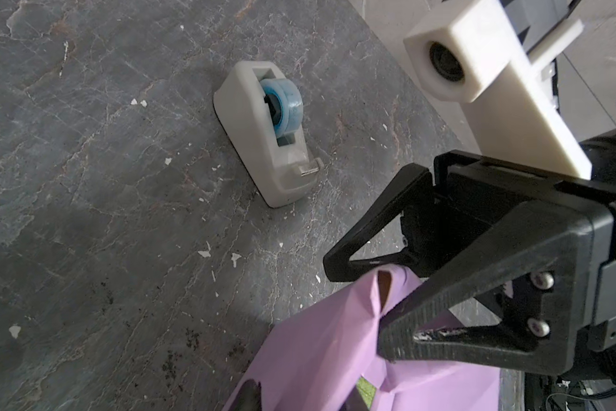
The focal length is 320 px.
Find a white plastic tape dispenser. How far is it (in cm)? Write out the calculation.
Position in the image: (258, 105)
Opposite edges: (235, 149), (303, 110)
Apparent size = sqrt((303 - 235)^2 + (149 - 110)^2) = 78 px
True size: about 6.8 cm
Depth = focal length * true size / apparent size = 320 * 6.8 / 78 = 27.9 cm
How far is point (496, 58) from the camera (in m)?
0.113
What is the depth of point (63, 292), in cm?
18.4
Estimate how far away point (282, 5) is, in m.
0.437
